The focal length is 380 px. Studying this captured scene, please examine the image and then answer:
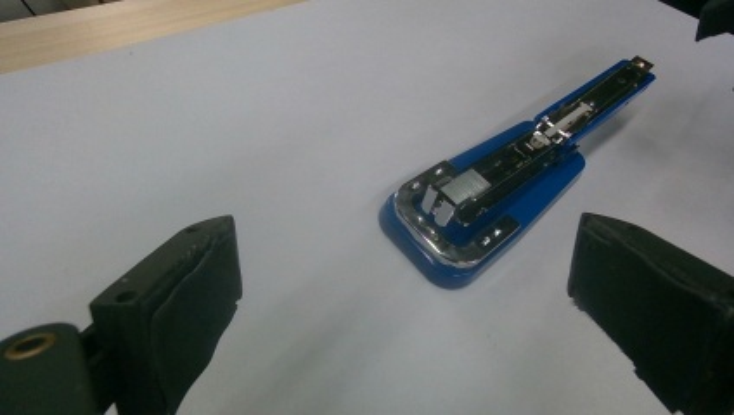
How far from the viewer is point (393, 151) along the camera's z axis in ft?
0.75

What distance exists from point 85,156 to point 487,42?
302 millimetres

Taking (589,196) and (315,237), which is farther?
(589,196)

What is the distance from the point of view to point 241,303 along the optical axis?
162mm

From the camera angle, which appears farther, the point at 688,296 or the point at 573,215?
the point at 573,215

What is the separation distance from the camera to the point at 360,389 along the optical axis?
14.8 cm

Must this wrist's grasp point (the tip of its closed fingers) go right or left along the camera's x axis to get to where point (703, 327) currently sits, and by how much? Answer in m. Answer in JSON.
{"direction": "right", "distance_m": 0.044}

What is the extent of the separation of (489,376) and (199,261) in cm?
13.2

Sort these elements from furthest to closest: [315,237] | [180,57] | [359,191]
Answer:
1. [180,57]
2. [359,191]
3. [315,237]

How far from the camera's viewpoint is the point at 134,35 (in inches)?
11.78

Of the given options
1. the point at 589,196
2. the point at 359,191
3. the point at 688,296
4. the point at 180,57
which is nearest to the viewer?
the point at 688,296

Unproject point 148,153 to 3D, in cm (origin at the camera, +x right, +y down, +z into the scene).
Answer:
(-11.9, -3.0, 20.3)

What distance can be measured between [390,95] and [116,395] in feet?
0.77

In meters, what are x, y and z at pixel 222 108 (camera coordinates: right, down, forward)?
(-0.089, -0.062, 0.231)

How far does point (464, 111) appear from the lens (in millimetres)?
260

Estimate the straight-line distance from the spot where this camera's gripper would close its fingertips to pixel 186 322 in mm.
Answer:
63

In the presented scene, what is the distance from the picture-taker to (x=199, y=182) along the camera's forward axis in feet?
0.64

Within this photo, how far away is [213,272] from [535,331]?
0.15 metres

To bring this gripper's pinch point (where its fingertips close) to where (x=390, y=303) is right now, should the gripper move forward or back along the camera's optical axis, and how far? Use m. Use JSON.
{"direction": "forward", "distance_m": 0.057}

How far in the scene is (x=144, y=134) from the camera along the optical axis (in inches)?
8.28

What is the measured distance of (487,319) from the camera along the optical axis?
0.564 ft

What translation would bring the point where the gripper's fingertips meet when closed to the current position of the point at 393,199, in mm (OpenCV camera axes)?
(4, -11, 73)

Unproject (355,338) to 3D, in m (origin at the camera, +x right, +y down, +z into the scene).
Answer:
(-0.005, 0.055, 0.159)

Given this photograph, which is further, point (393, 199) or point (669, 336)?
point (393, 199)

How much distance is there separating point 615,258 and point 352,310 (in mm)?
112

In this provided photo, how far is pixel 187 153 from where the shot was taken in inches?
8.12

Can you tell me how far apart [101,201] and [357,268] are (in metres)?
0.13
